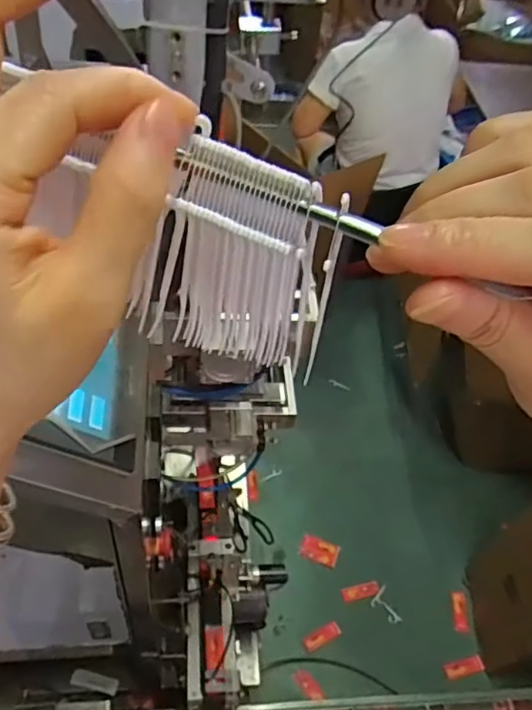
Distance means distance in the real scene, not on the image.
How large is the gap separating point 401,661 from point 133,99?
4.750 feet

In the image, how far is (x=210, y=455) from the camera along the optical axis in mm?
1051

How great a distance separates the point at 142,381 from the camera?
1.990 feet

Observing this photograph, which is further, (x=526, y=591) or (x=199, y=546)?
(x=526, y=591)

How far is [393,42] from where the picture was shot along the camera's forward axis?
155.3cm

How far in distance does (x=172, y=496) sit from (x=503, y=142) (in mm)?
1319

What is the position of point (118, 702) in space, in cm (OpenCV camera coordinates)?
(-30.8, 72.9, 119.5)

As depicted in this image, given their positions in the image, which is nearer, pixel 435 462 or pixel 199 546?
pixel 199 546

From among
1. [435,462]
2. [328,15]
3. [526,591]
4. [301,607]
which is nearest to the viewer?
[526,591]

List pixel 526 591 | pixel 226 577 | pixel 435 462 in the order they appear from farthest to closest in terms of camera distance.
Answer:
1. pixel 435 462
2. pixel 526 591
3. pixel 226 577

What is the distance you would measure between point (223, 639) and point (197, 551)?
146 mm

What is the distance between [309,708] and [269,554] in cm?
53.6

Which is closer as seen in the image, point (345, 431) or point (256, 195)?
point (256, 195)

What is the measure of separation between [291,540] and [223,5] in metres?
1.254

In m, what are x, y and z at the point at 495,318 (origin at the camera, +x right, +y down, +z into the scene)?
(0.066, -0.010, 0.174)

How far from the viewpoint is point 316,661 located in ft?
4.358

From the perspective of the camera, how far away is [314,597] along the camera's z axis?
1.409 meters

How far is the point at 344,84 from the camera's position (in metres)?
1.639

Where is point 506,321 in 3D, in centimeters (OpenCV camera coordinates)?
(6.9, -0.9, 17.4)

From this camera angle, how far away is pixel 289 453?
1738 mm

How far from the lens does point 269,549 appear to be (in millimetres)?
1478

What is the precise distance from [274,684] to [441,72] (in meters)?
1.653

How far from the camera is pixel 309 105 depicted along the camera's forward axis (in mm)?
1744
